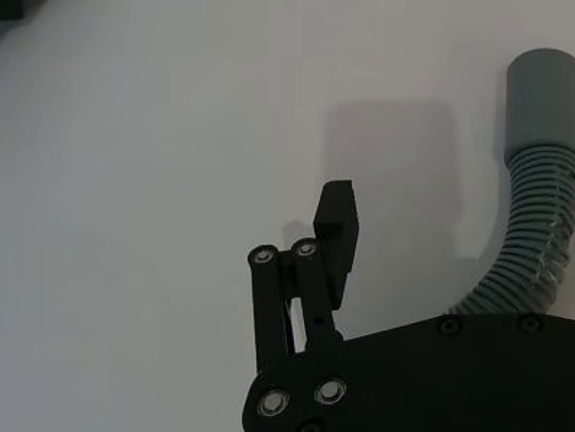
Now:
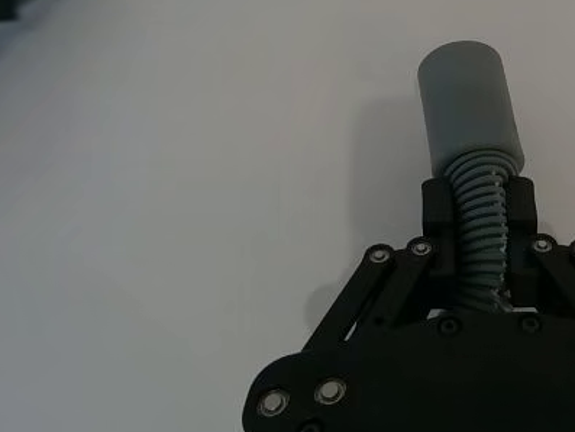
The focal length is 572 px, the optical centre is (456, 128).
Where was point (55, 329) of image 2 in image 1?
[77, 283]
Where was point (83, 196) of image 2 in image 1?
[97, 161]
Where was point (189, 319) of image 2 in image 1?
[204, 272]
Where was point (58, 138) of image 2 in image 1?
[71, 108]
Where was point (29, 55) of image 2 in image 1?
[38, 30]
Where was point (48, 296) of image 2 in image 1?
[68, 253]
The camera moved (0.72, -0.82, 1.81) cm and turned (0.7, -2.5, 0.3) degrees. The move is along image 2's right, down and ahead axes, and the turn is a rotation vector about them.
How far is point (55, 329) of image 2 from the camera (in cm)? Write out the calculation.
Match in image 1: (77, 283)
Lens distortion: small
Without the rotation = (77, 283) rotated by (-0.7, 2.5, -0.3) degrees = (112, 288)
Disparity in x = 112 − 55 = 57 px
Pixels from centre = 112 − 456 = -344 px
Depth = (focal length × move right − pixels from centre × move ahead) ÷ disparity = (572 × 0.72 − (-344) × 1.81) ÷ 57 = (411.84 − (-622.64)) ÷ 57 = 1034.48 ÷ 57 = 18.1 cm
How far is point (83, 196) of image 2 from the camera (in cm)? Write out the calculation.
Match in image 1: (97, 161)
Lens distortion: small
Without the rotation = (97, 161) rotated by (-0.7, 2.5, -0.3) degrees = (131, 169)
Disparity in x = 131 − 83 = 48 px
Pixels from centre = 131 − 456 = -325 px
Depth = (focal length × move right − pixels from centre × move ahead) ÷ disparity = (572 × 0.72 − (-325) × 1.81) ÷ 48 = (411.84 − (-588.25)) ÷ 48 = 1000.09 ÷ 48 = 20.8 cm
